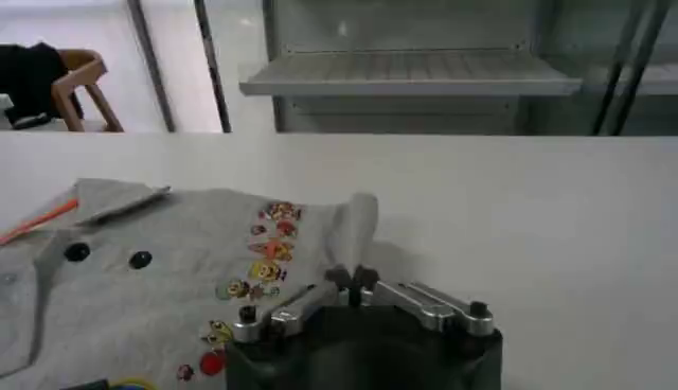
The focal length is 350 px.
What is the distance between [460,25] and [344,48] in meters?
0.406

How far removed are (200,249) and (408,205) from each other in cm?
17.9

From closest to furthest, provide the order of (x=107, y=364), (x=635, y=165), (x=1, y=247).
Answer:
(x=107, y=364), (x=1, y=247), (x=635, y=165)

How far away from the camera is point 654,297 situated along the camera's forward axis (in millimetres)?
219

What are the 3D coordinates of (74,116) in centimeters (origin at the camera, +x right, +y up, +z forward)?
(-98.1, 31.3, 126.9)

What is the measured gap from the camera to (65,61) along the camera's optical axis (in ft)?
5.152

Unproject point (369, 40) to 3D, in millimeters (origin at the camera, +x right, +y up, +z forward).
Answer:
(94, 577, 1257)

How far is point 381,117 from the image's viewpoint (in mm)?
1361

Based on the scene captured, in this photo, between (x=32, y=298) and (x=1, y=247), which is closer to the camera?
(x=32, y=298)

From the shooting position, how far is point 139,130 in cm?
188.9

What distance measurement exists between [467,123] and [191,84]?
129.4 cm

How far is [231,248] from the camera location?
25.9 cm

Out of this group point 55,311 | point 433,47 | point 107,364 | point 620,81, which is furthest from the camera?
point 433,47

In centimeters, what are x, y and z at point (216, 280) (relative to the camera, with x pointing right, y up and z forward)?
(-8.5, -5.3, 23.5)

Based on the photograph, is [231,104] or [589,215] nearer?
[589,215]

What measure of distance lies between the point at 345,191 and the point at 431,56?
3.202 feet

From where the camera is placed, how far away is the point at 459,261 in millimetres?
254

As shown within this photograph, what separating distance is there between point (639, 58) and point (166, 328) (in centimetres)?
99.8

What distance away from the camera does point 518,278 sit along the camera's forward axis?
0.237 m

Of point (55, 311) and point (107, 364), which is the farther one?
point (55, 311)

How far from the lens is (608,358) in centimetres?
18.5

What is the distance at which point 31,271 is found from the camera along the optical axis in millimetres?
242

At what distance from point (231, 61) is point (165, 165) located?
0.705m
